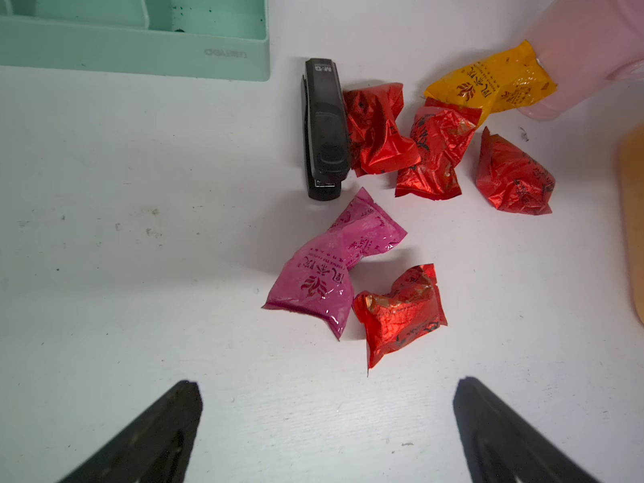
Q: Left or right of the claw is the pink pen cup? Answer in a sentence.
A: The pink pen cup is positioned to the gripper's right.
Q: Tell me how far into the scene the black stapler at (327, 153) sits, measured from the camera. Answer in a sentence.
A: The black stapler appears at a camera distance of 199 mm.
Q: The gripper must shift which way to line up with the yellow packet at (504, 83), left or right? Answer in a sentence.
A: The yellow packet at (504, 83) is positioned to the gripper's right.
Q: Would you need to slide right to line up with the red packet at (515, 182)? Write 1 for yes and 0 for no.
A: 1
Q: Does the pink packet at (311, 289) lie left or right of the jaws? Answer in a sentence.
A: Horizontally, the pink packet at (311, 289) is offset from the gripper to the left.
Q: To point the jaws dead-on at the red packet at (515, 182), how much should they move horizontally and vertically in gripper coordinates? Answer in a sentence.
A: To line the gripper up with the red packet at (515, 182) in its own frame, it should move 164 mm to the right and 21 mm up.
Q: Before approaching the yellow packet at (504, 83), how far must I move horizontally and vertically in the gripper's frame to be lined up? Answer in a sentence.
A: The in-plane displacement from the gripper axis to the yellow packet at (504, 83) amounts to 151 mm to the right and 95 mm up.
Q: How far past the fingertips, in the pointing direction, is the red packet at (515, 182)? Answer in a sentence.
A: Projected onto the approach axis, the distance from the fingertips to the red packet at (515, 182) comes to 172 mm.
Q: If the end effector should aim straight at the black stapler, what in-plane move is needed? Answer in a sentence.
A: For the TCP to aim directly at the black stapler, the required in-plane correction is 2 mm to the left and 50 mm up.
